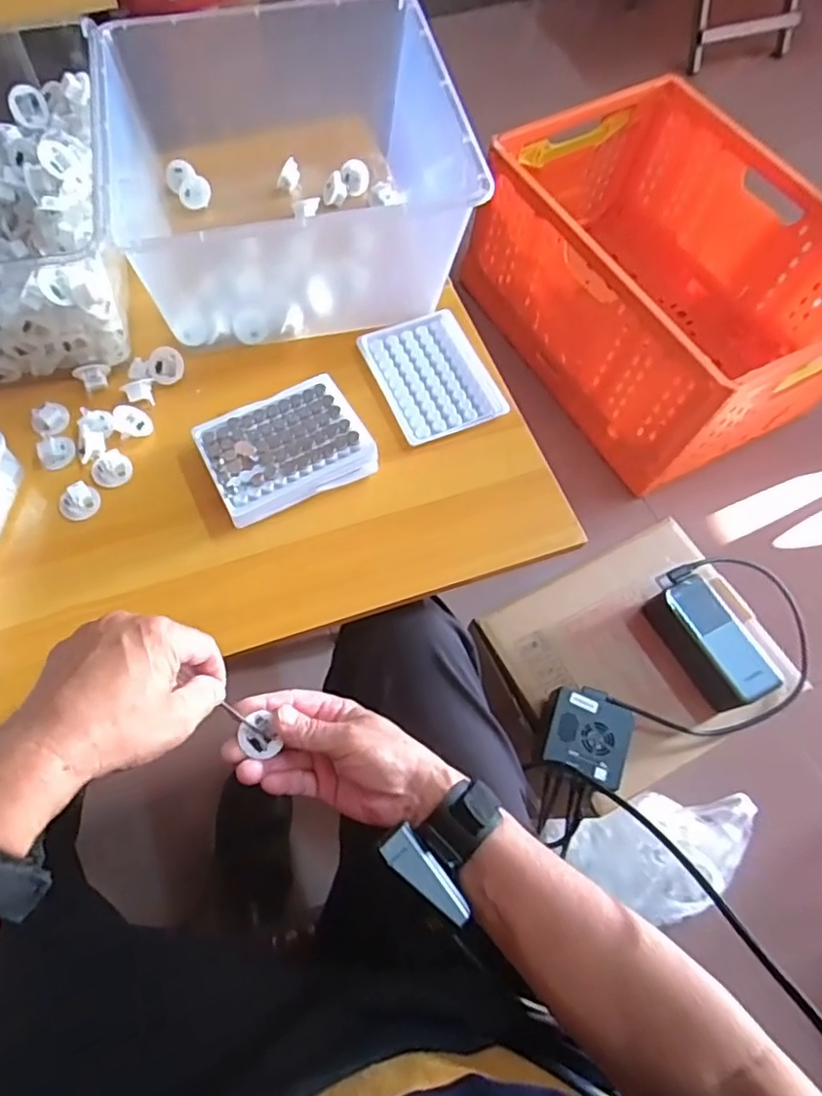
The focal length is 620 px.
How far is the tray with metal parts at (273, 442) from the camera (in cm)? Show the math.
Opposite edges: (213, 481), (360, 420)
Real span ≈ 13.6 cm
Span in pixels = √((360 − 213)² + (481 − 420)²) = 159 px
Depth = focal length × real span / span in pixels = 620 × 13.6 / 159 = 53.0 cm
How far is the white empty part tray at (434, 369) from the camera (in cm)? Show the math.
Opposite edges: (405, 322), (462, 431)
Real span ≈ 11.6 cm
Span in pixels = √((462 − 405)² + (431 − 322)²) = 123 px
Depth = focal length × real span / span in pixels = 620 × 11.6 / 123 = 58.5 cm
